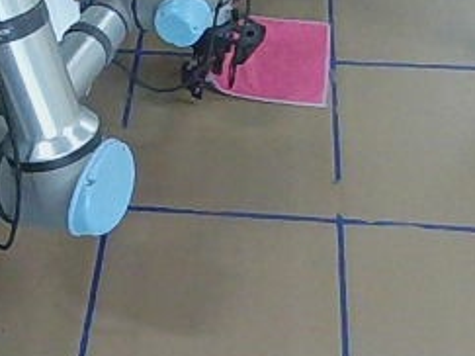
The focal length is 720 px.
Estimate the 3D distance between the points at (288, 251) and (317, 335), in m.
0.157
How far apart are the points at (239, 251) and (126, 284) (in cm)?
19.6
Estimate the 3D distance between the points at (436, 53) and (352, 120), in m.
0.269
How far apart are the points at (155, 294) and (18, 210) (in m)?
0.350
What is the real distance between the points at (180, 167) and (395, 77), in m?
0.490
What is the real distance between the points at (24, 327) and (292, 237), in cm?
46.2
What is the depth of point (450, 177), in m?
1.292
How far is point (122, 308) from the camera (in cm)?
113.5
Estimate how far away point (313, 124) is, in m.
1.362
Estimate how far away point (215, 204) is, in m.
1.258
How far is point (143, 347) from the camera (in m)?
1.099
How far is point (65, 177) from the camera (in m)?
0.814
